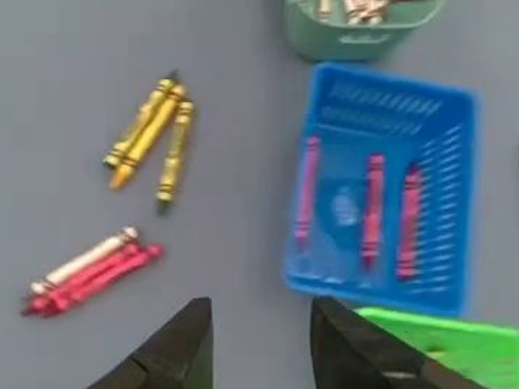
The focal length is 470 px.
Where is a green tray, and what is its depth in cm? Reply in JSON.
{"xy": [488, 352], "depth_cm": 30.2}
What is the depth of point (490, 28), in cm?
38.7
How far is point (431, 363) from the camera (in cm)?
7.1
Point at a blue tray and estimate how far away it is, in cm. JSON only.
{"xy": [404, 118], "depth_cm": 33.9}
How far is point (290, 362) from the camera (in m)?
0.324
